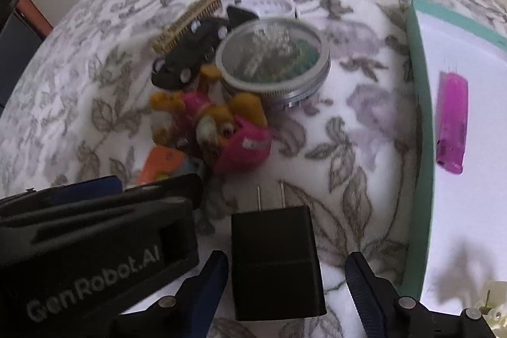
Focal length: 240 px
Prompt: With pixel x growing to the right, is the x of the black plug adapter minus the x of the purple lighter negative or positive?
A) positive
B) negative
Response: B) negative

Prompt: Would shifting the purple lighter to the left, in the camera's view, reduce its clearance from the black plug adapter?
A) yes
B) no
Response: A) yes

Prompt: If someone viewed this photo upside down, would the black plug adapter look higher than the purple lighter to them?
A) yes
B) no
Response: A) yes

